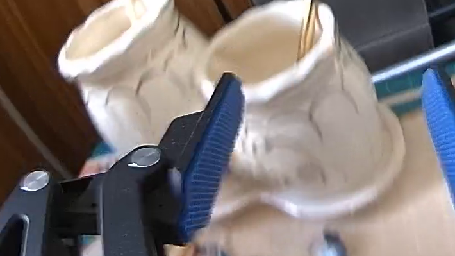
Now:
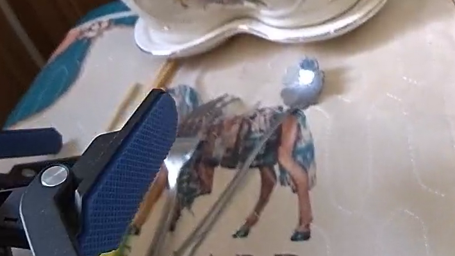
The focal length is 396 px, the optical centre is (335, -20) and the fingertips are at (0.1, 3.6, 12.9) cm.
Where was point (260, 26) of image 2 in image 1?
[282, 199]
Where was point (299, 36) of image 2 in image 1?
[320, 212]
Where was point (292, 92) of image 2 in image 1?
out of view
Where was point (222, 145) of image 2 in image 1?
out of view
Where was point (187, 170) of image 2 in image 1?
out of view
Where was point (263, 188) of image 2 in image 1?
out of view
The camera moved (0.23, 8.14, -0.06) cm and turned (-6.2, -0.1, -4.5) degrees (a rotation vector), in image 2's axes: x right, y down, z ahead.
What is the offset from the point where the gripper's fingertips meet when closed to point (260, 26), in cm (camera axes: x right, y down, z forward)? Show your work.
Match in image 1: (282, 199)
Lens distortion: too large to triangulate
Depth ~ 23.4 cm
Right of the camera = (x - centre x) * depth / focal length = (260 - 335) * 23.4 / 396 = -4.4 cm
Down from the camera = (y - centre y) * depth / focal length = (26 - (-20)) * 23.4 / 396 = 2.7 cm
From the fingertips = (right, down, depth) - fingertips = (-4.4, 2.7, 23.4) - (0.1, 3.6, 12.9) = (-4.5, -0.9, 10.5) cm
If I closed now, would that point be between the fingertips? no
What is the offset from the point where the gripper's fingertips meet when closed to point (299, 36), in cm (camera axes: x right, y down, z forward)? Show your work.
Match in image 1: (320, 212)
Lens distortion: too large to triangulate
Depth ~ 21.9 cm
Right of the camera = (x - centre x) * depth / focal length = (299 - 335) * 21.9 / 396 = -2.0 cm
Down from the camera = (y - centre y) * depth / focal length = (36 - (-20)) * 21.9 / 396 = 3.1 cm
From the fingertips = (right, down, depth) - fingertips = (-2.0, 3.1, 21.9) - (0.1, 3.6, 12.9) = (-2.1, -0.5, 9.0) cm
If I closed now, would that point be between the fingertips? no
